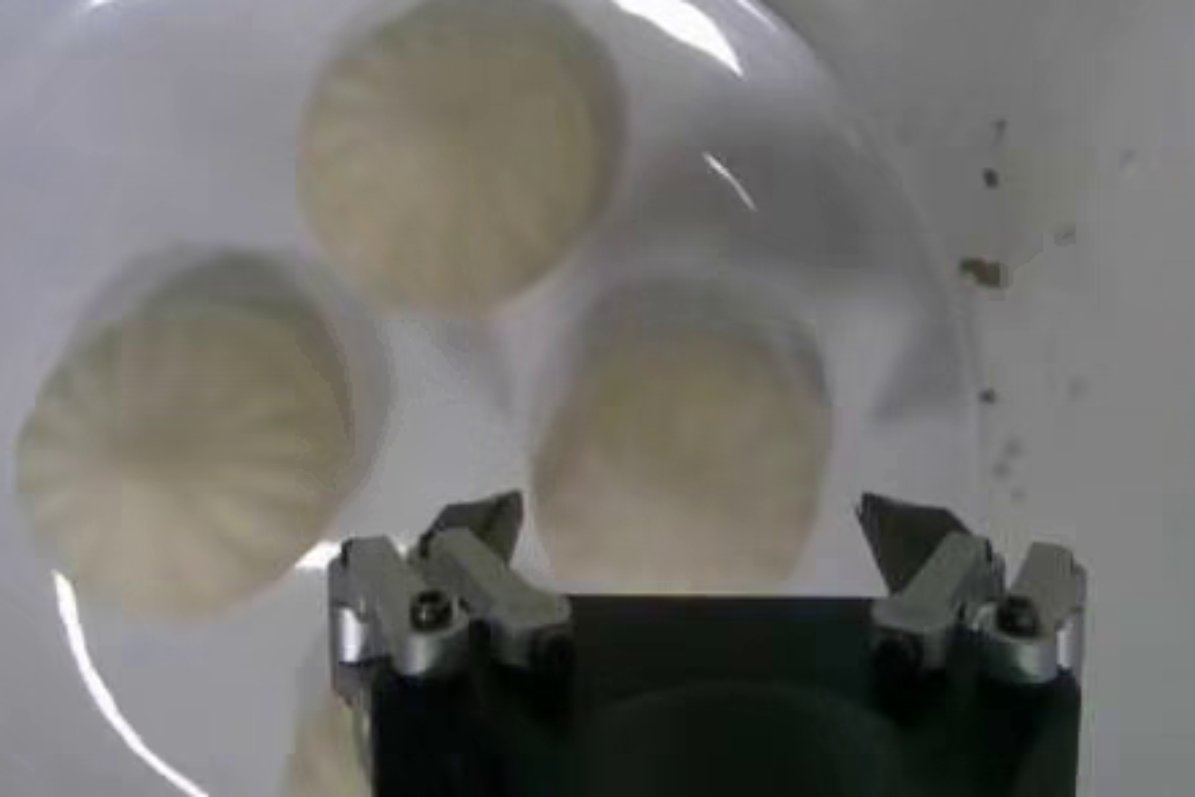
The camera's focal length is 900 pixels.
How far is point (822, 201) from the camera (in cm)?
26.3
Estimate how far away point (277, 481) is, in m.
0.23
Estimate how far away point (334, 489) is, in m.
0.24
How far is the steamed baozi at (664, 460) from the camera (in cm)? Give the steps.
Actual span ≈ 8.5 cm
Edge pixels: (535, 460), (825, 460)
Span in pixels = 825 - 535 = 290 px
Distance = focal length × actual span / span in pixels = 900 × 8.5 / 290 = 26.4 cm
